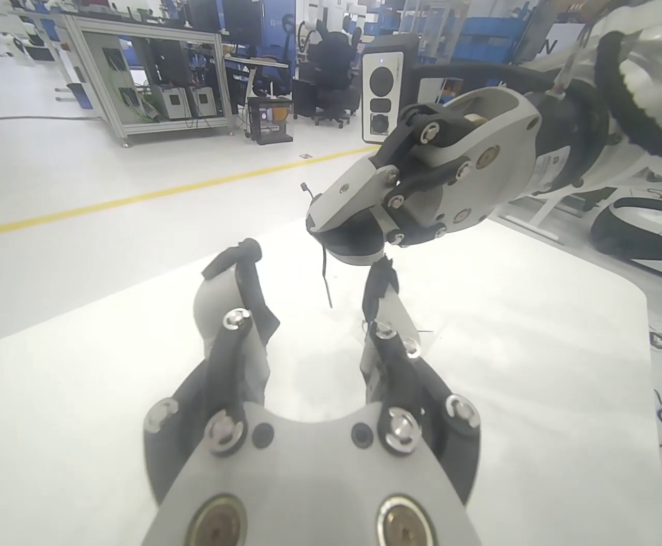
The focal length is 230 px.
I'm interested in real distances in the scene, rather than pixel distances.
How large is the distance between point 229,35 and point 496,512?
3.632 metres

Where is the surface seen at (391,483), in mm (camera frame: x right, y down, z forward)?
(16, 47, 51)

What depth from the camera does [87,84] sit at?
217.0 centimetres

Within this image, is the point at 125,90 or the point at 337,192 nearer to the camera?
the point at 337,192

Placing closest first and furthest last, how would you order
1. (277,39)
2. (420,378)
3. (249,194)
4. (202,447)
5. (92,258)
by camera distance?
1. (202,447)
2. (420,378)
3. (92,258)
4. (249,194)
5. (277,39)

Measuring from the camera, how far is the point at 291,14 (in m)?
3.014

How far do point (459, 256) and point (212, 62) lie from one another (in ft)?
10.801

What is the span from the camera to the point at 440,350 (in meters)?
0.325

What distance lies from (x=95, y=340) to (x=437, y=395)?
39.8 cm

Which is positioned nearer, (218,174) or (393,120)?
(393,120)

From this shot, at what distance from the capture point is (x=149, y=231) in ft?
4.886

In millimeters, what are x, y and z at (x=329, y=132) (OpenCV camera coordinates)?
(166, -2045, 3406)

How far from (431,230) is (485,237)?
52.2 cm

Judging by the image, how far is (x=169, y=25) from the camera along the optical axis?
2.227 meters

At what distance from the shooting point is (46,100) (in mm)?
3110

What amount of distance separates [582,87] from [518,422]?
321 millimetres

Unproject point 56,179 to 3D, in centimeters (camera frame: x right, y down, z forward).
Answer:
(-206.0, -71.9, 181.3)

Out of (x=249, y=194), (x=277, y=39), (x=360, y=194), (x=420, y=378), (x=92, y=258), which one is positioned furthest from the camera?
(x=277, y=39)

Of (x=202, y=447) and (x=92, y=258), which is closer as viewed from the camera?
(x=202, y=447)

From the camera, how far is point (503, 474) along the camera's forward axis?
9.09 inches

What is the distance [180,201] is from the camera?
176.3cm

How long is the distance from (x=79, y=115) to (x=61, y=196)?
2106 mm

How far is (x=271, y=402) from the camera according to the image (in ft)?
0.862
